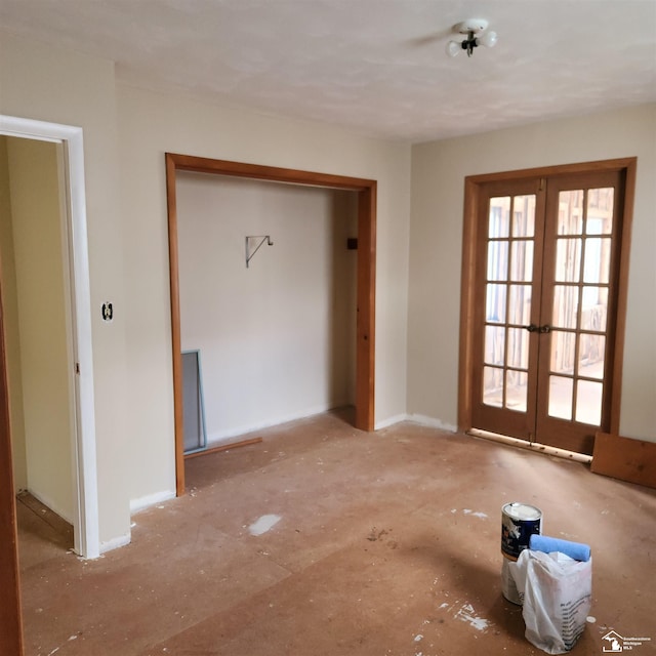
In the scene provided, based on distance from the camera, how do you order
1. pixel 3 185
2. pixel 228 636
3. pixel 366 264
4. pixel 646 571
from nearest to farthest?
pixel 228 636
pixel 646 571
pixel 3 185
pixel 366 264

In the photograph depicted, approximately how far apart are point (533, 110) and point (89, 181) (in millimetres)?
2865

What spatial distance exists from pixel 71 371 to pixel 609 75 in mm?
3251

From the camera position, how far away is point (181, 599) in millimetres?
2609

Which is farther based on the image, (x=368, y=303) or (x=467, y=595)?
(x=368, y=303)

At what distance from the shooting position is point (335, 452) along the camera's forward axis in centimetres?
452

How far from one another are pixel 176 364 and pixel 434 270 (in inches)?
97.3

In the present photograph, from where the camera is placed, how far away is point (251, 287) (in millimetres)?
4996

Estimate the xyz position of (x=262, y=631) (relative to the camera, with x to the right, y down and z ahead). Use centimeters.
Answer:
(-27, 126, 238)

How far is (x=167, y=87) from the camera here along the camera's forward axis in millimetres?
3314

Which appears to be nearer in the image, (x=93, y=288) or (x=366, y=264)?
(x=93, y=288)

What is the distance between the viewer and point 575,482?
3.89 meters

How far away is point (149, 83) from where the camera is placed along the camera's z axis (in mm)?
3238

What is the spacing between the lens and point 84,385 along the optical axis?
286 cm

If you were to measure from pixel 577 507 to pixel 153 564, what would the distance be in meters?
2.49

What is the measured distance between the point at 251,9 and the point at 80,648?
2.62 meters

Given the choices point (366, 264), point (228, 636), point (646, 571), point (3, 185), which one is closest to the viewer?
point (228, 636)

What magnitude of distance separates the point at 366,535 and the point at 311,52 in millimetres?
2528

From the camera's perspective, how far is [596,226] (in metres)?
4.14

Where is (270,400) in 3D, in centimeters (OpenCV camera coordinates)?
(-53, 66, 524)

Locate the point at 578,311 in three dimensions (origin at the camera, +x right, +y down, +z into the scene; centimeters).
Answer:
(187, -13, 428)

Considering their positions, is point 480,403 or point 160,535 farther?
point 480,403

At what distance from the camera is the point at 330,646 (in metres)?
2.29
